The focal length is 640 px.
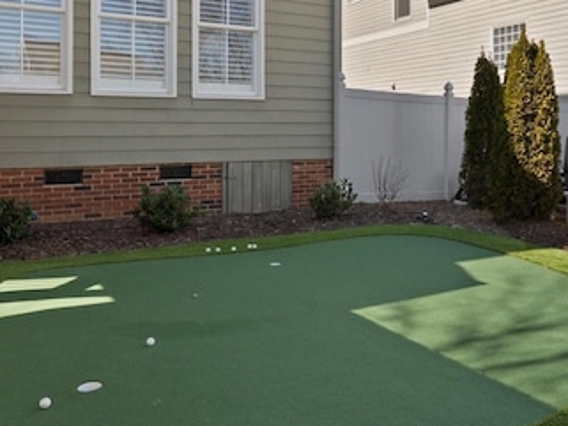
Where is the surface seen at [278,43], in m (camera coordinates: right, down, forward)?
(-0.06, -2.39, 8.95)

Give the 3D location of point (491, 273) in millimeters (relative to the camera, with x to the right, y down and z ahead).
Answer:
(1945, 564, 5838)

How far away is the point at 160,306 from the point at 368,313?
61.0 inches

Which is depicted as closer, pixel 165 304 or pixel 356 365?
pixel 356 365

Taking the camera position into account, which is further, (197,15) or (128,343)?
(197,15)

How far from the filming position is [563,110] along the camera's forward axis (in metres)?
11.3

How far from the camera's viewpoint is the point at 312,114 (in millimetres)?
9319

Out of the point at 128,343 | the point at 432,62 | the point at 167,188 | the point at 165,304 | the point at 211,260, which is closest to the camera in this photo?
the point at 128,343

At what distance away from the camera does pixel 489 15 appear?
12.9 metres

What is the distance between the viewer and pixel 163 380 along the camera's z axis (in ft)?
11.8

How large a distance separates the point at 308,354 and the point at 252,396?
2.14ft

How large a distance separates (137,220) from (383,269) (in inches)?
135

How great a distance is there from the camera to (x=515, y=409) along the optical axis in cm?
303

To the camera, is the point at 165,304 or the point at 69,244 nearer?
the point at 165,304

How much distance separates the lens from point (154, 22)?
8.18 metres

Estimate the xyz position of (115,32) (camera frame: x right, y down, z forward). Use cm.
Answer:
(-201, -221, 803)

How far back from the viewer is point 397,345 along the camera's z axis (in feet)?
13.1

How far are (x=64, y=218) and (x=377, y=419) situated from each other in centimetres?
589

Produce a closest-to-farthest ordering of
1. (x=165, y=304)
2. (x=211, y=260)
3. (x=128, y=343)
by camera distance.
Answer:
(x=128, y=343)
(x=165, y=304)
(x=211, y=260)

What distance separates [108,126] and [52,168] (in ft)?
2.62

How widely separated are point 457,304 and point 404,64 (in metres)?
11.8

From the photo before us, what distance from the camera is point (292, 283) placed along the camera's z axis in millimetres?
5569

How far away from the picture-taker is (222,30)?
8626 millimetres
